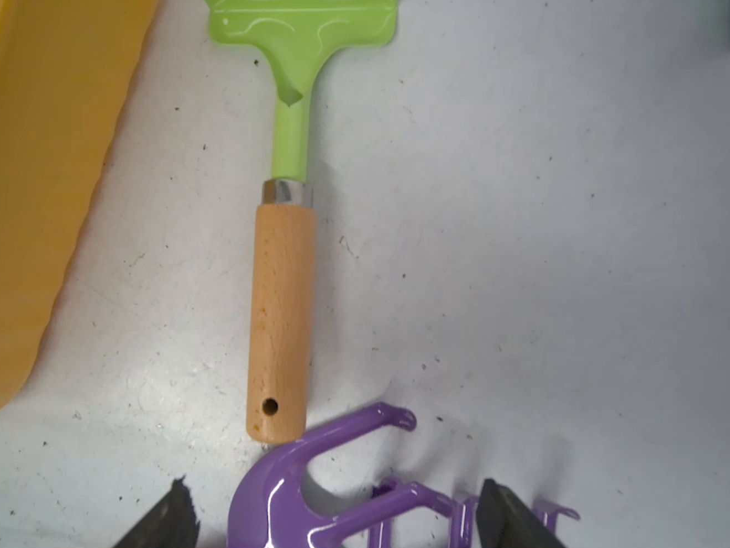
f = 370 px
> Check which of point column 54, row 194 and point column 623, row 299 is farther from the camera. Answer in a sentence.
My answer is point column 623, row 299.
> How far away from the viewer does point column 518, row 109 sit? Answer in a sentence.
I'd estimate 14.9 centimetres.
> If you stretched a string from point column 8, row 129 straight to point column 274, row 409, how long would it be? Tell me briefly.
~11.1 centimetres
> Is the gap between the camera and point column 9, row 238 smaller than 4.9 centimetres? (Y/N)
N
> Estimate the camera's range to point column 8, row 129. Tell me briefly.
Depth: 10.0 centimetres.
